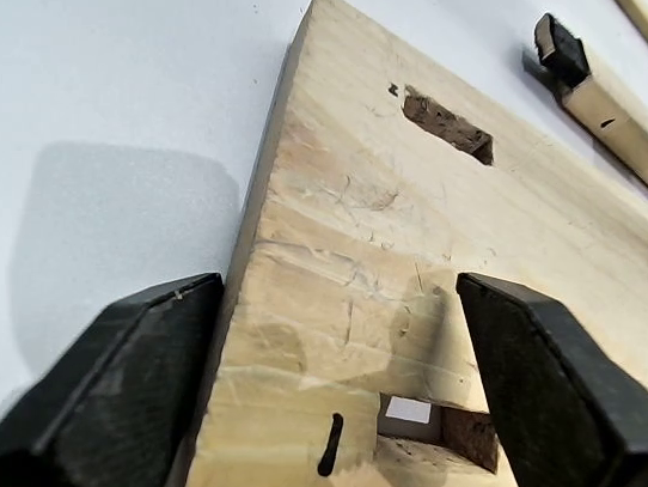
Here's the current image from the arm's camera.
> Could you check if pixel (561, 85) is closer to the camera than 37 centimetres?
Options: Yes | No
Yes
> How far does the camera sit from pixel (415, 388)?
Options: 5.4 centimetres | 9.2 centimetres
9.2 centimetres
> Estimate depth: pixel (201, 408).
Options: 7.4 centimetres | 12.2 centimetres
7.4 centimetres
> Checking: how far is pixel (222, 262) from my camera right now?
Options: 22.3 centimetres | 5.3 centimetres | 10.9 centimetres
10.9 centimetres
> Checking: how far is pixel (146, 306) from my camera right now?
Options: 6.8 centimetres | 13.1 centimetres
6.8 centimetres
